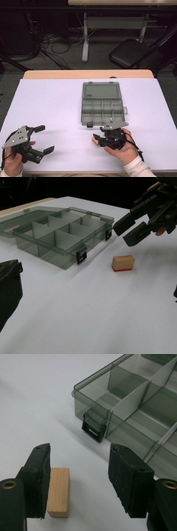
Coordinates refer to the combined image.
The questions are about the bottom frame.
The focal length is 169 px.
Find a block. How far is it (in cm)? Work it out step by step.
Pixel: (59, 491)
Opposite edges: (57, 517), (59, 468)
Apparent size = sqrt((59 - 57)^2 + (517 - 468)^2) = 49 px
Actual size ≈ 3.9 cm
Distance = focal length * actual size / apparent size = 169 * 3.9 / 49 = 13.5 cm
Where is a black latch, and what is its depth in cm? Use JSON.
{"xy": [93, 430], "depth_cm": 17.9}
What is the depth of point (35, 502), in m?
0.066
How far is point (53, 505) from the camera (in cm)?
12.4
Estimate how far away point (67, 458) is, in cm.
17.4
